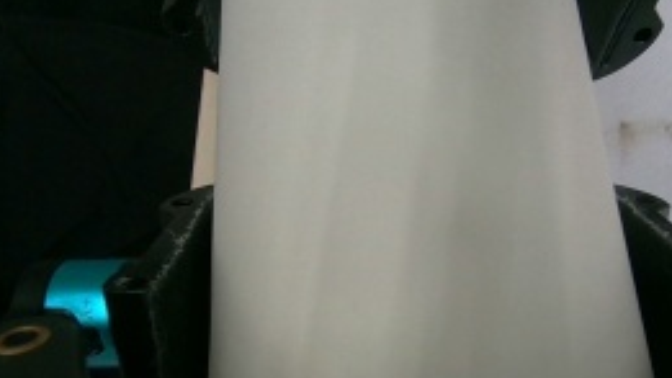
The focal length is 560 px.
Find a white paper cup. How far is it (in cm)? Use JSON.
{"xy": [423, 201], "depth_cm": 7.2}
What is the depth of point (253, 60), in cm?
8.2
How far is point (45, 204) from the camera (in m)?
0.339
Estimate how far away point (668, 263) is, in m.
0.084
